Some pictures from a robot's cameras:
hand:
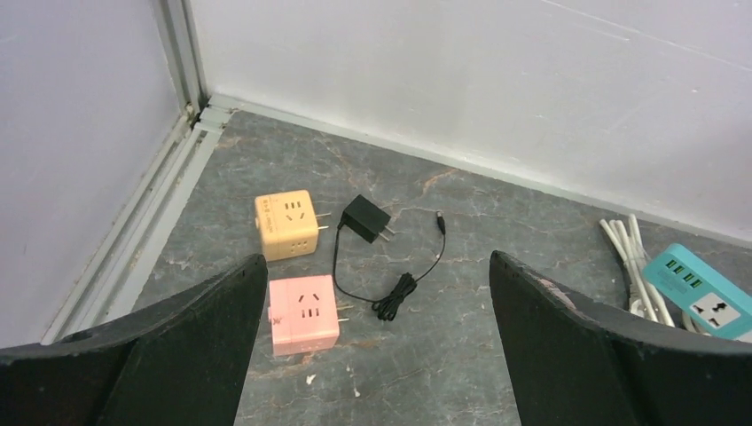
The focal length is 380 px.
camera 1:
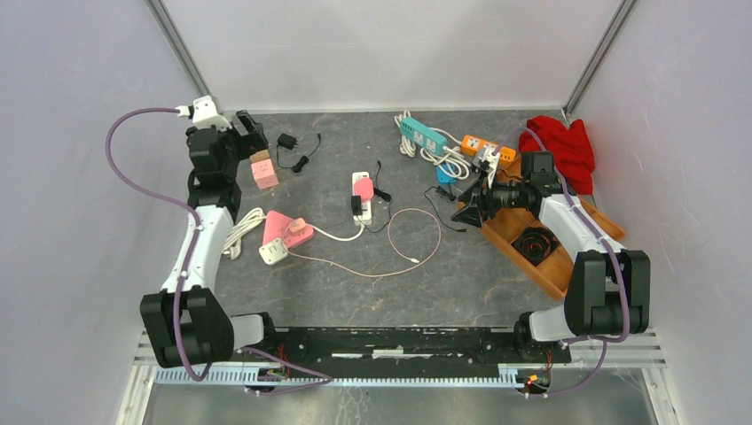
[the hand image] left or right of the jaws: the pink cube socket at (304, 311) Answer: left
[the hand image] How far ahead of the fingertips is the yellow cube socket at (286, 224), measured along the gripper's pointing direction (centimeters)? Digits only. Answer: 15.9
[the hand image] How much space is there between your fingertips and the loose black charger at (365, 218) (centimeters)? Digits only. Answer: 30.2
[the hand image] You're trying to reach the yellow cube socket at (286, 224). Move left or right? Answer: left
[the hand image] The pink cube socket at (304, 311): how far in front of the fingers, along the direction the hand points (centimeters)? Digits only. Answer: 7.3
